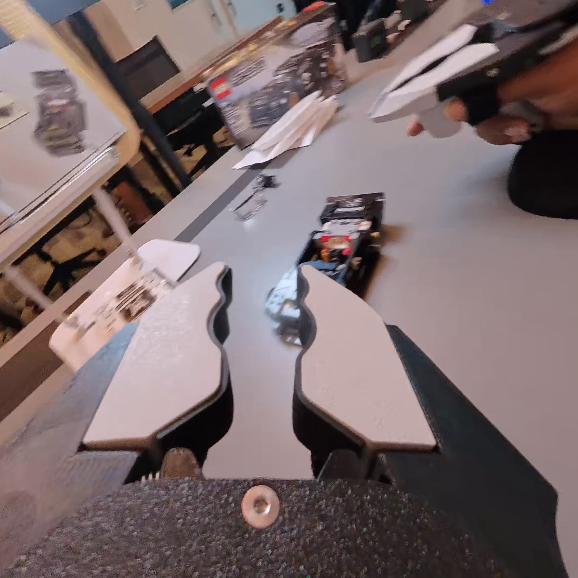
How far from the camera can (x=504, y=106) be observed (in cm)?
27.5

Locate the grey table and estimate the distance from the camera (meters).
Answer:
(479,322), 0.229 meters

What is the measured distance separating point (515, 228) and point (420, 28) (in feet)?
2.555

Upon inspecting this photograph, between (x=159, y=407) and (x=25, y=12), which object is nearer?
(x=159, y=407)

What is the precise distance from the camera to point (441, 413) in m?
0.071

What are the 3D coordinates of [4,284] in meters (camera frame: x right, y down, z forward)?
(-2.897, -0.036, 2.943)

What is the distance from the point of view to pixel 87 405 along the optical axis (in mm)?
65

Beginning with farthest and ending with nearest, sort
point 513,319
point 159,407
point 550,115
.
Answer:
point 550,115 > point 513,319 > point 159,407

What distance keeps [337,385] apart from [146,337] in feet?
0.174

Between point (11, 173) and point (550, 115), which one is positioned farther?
point (11, 173)

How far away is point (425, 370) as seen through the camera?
0.082m

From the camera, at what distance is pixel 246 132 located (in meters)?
0.653

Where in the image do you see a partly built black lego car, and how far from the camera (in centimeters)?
(350, 237), 30.0 centimeters

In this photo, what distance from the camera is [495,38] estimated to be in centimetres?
25.4

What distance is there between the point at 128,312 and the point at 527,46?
0.440 m

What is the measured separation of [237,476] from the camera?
8.46 inches

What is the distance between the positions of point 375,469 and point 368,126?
543mm

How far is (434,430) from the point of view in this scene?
0.067m

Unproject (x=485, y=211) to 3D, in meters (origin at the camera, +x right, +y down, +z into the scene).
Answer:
(0.174, -0.069, 0.296)
